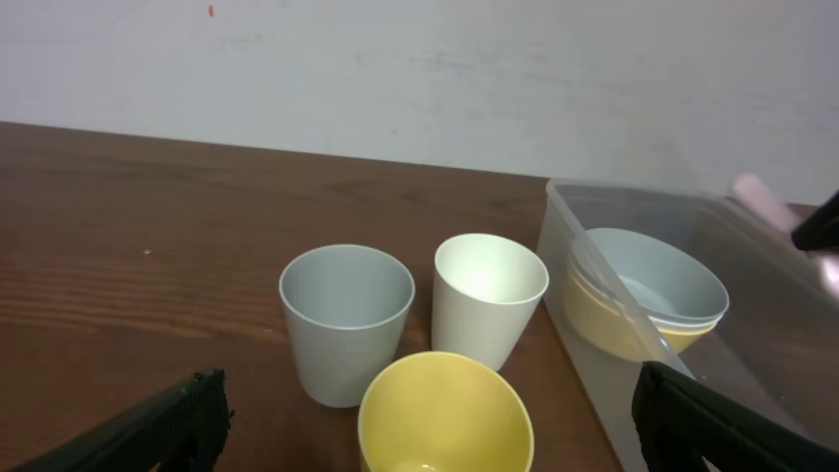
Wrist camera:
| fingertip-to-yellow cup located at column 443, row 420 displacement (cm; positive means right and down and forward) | (+1.2, +11.5, +9.0) |
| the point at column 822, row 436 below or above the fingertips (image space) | below |
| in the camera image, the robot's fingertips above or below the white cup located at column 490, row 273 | below |
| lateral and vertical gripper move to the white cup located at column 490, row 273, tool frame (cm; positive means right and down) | (+5.1, +9.4) |
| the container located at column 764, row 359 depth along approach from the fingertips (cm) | 19.5 |
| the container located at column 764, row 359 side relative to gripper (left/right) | right |
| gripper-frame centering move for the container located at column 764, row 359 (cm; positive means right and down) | (+27.9, +16.9) |
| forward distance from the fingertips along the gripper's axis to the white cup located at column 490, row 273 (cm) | 20.6 |
